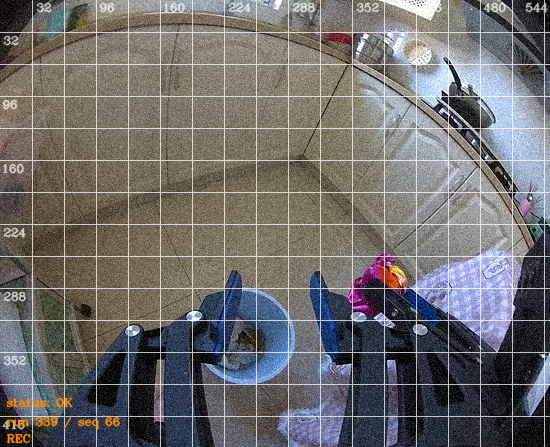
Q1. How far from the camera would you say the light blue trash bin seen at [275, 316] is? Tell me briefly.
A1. 0.532m, roughly.

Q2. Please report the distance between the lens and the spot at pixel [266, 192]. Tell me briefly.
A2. Roughly 1.130m from the viewpoint.

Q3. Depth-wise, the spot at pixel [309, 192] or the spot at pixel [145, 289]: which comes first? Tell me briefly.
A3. The nearer one is the spot at pixel [145, 289].

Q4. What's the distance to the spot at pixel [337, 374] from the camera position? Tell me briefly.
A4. The camera is 0.342m from the spot at pixel [337, 374].

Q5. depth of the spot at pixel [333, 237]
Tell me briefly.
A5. The spot at pixel [333, 237] sits about 1.085m away.

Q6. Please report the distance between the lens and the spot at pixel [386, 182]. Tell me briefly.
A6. Around 0.966m.

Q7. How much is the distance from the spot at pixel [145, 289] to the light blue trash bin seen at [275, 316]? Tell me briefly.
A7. 0.489m

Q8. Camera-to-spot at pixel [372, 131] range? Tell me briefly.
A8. Looks like 0.917m.

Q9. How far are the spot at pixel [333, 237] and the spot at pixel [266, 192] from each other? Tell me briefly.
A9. I get 0.430m.

